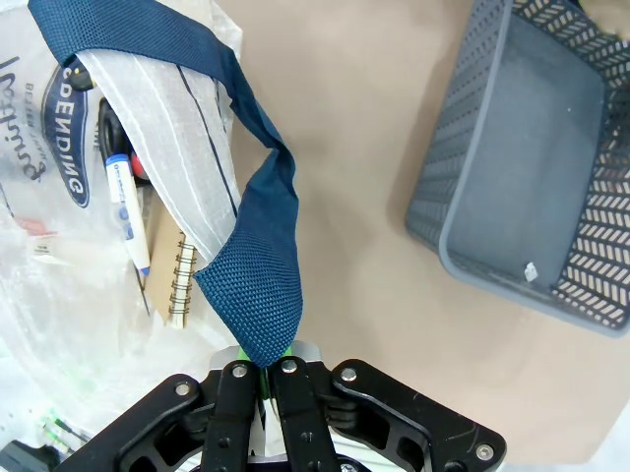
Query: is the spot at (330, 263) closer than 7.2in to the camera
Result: no
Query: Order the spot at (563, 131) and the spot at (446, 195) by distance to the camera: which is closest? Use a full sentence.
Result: Depth-wise, of the spot at (563, 131) and the spot at (446, 195), the nearer is the spot at (446, 195).
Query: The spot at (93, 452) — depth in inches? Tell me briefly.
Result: The spot at (93, 452) appears at a camera distance of 2.6in.
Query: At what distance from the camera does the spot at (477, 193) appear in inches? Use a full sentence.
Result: The range from the camera to the spot at (477, 193) is 12.9in.
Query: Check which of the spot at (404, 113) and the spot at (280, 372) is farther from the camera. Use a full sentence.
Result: Depth comparison of the spot at (404, 113) and the spot at (280, 372): the farther is the spot at (404, 113).
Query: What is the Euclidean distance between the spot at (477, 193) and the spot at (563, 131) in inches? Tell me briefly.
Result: The spot at (477, 193) and the spot at (563, 131) are 5.1in apart.
